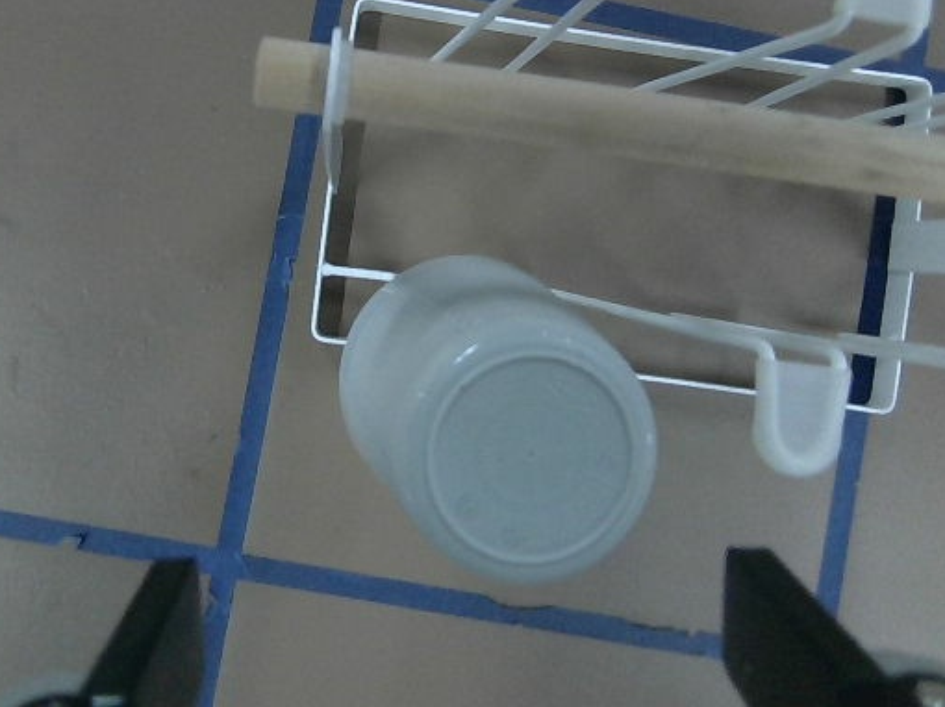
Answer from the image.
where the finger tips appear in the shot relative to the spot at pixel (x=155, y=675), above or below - Above
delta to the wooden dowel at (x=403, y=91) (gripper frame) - Left: 0 inches, up: 4 inches, forward: 0 inches
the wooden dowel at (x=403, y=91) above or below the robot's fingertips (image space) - Above
